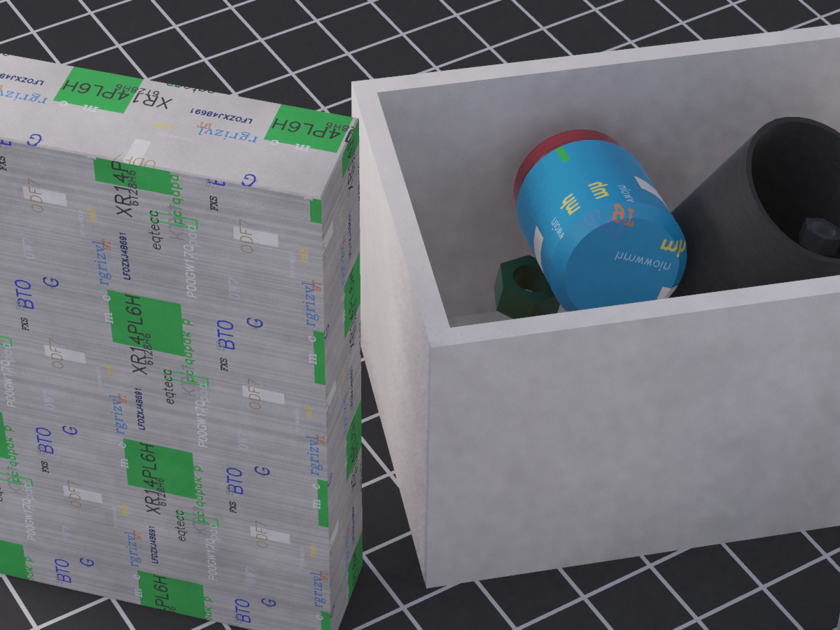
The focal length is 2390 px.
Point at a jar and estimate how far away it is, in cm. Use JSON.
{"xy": [597, 222], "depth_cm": 117.5}
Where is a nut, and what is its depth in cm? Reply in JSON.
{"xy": [820, 236], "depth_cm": 121.9}
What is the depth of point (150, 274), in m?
1.036
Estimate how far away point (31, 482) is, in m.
1.156
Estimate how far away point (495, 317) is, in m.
1.350
